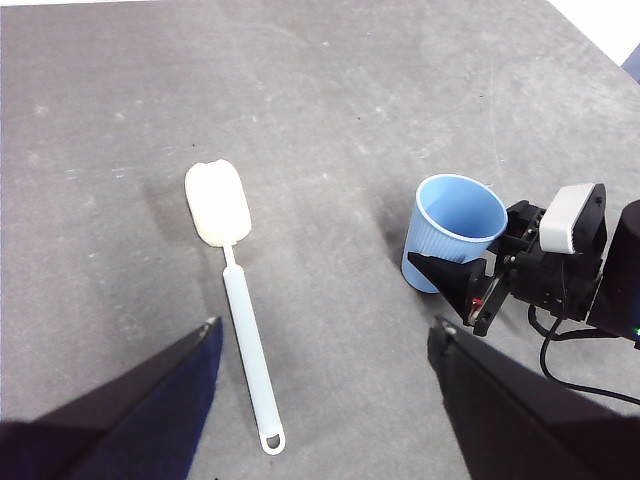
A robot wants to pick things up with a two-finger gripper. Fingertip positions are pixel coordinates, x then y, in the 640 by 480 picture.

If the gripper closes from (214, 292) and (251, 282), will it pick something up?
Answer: Yes

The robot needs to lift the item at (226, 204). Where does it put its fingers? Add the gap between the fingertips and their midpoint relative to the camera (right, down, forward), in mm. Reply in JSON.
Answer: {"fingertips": [[216, 264], [240, 259]], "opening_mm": 24, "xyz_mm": [-98, 21, 449]}

